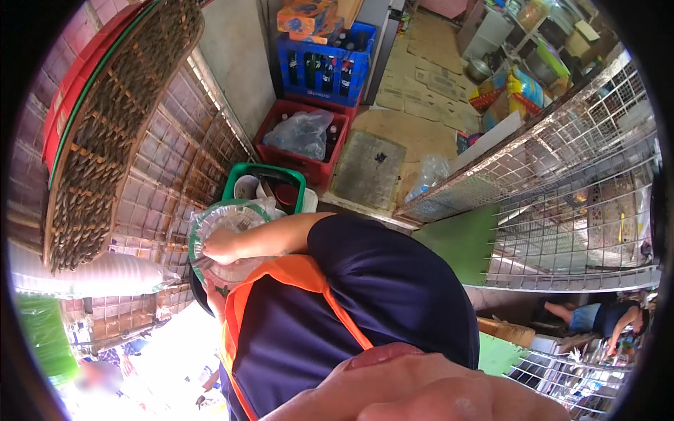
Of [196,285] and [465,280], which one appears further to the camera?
[465,280]

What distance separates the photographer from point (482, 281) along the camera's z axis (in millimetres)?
575

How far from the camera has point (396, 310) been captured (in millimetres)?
172

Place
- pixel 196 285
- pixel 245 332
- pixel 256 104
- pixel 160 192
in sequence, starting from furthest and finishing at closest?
pixel 256 104, pixel 196 285, pixel 160 192, pixel 245 332

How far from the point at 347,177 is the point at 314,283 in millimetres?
1064

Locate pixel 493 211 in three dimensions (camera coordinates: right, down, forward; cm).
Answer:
(57.4, -1.5, 64.9)

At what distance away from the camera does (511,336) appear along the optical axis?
84.6 centimetres

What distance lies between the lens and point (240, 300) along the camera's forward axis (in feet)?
0.913

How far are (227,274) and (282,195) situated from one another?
333 mm

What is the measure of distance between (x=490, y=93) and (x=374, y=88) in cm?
103.7

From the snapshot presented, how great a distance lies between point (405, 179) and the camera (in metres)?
1.301

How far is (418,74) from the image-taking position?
1436 mm

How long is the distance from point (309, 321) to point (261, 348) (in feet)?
0.243

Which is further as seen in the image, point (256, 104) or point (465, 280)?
point (256, 104)

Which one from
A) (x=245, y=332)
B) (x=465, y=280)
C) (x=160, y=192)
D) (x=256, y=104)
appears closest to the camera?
(x=245, y=332)

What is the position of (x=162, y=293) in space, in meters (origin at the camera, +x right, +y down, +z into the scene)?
(-0.535, 0.236, 0.467)

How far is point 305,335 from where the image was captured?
0.202 metres

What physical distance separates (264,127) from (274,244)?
806 millimetres

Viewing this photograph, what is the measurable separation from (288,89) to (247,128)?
1.133ft

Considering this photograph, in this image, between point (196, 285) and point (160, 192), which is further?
point (196, 285)

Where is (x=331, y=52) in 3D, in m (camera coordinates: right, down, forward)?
(-0.025, -0.656, 0.689)

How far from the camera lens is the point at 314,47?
2.213 feet

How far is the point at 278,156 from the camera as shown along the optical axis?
97.7 centimetres
